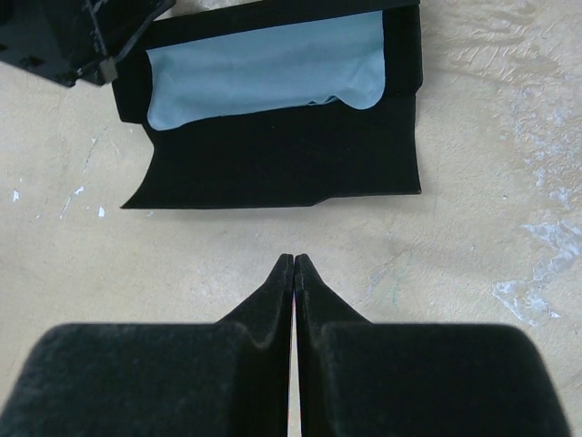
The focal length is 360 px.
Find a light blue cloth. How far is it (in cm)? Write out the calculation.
Location: (264, 68)
Opposite edges: (151, 83), (384, 58)
Size in pixels = sqrt((384 - 151)**2 + (83 - 58)**2) = 234 px
Actual size ~ 14.1 cm
Distance from the camera = focal length * actual size / size in pixels = 360 * 14.1 / 234 = 21.7 cm
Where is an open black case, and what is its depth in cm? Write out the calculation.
Location: (274, 164)
Opposite edges: (117, 108), (414, 99)
Size in pixels = sqrt((414 - 117)**2 + (108 - 99)**2) = 297 px
Actual size ~ 17.8 cm
Distance from the camera = focal length * actual size / size in pixels = 360 * 17.8 / 297 = 21.6 cm
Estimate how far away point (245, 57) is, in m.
0.208
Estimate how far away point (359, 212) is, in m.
0.209
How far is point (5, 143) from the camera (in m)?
0.252
